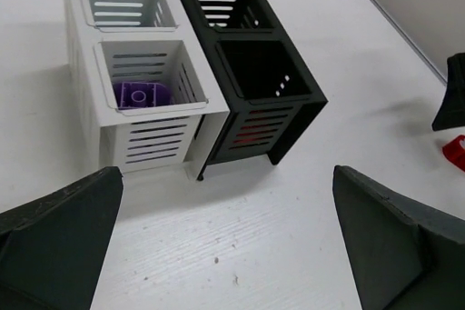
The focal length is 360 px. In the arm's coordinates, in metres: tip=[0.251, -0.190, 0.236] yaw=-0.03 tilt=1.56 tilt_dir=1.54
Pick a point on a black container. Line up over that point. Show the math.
Black container: at (271, 118)
Where the gripper would land: (154, 302)
Error right in the picture: about 0.080 m
Error up in the picture: about 0.153 m
Picture right, in the arm's axes = (cos(yaw), sin(yaw)) = (cos(-0.03), sin(-0.03)) = (1.000, -0.030)
Picture up, in the arm's axes = (-sin(yaw), cos(yaw)) = (0.030, 1.000)
Move = error right * picture right + error up * picture up = 0.080 * (1.000, -0.030) + 0.153 * (0.030, 1.000) = (0.085, 0.151) m
Target = tip + move = (0.251, -0.190) + (0.085, 0.151) = (0.336, -0.039) m
Length of the move = sqrt(0.085^2 + 0.151^2) = 0.173 m
Lined up to begin with (within 0.02 m)? 0.173 >= 0.02, so no
